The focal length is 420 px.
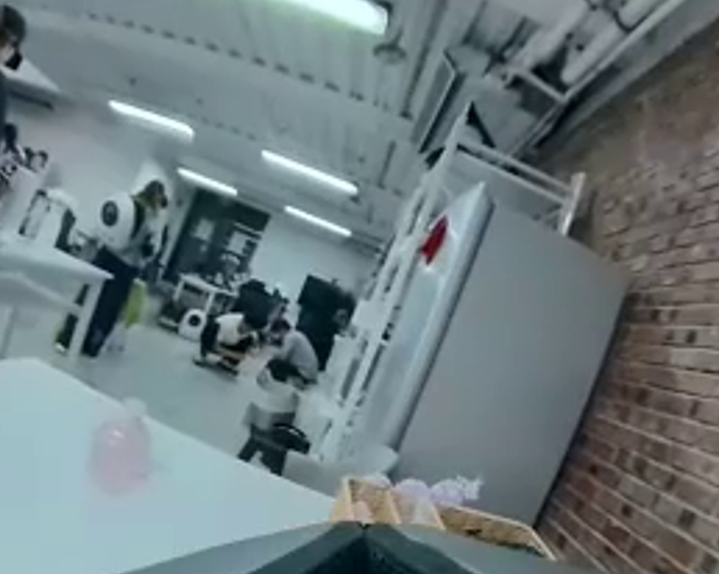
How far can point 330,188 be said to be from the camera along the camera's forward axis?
4.441m

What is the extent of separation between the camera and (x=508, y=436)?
1.108 m

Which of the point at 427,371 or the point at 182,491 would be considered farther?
the point at 427,371

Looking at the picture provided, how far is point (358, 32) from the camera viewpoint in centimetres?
279.8

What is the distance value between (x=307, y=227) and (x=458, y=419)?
3.877 metres

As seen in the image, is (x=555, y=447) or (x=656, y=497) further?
(x=555, y=447)

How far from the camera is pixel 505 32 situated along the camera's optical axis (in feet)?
7.442

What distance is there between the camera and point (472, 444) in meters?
1.100

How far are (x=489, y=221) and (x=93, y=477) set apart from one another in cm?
107.1

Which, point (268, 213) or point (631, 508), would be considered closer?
point (631, 508)

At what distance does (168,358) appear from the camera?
3863mm

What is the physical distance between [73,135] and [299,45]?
3.065 metres

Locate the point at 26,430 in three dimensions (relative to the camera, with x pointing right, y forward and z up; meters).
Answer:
(-0.440, 0.453, -0.183)

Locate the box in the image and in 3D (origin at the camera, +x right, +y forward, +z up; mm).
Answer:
[419,511], at (78, 498, -289)

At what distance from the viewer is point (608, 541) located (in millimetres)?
876

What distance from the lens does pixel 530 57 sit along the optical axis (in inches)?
76.48

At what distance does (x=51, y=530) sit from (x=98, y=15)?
4940 millimetres

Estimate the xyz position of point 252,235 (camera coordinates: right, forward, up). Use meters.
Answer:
(-1.194, 4.632, 0.584)
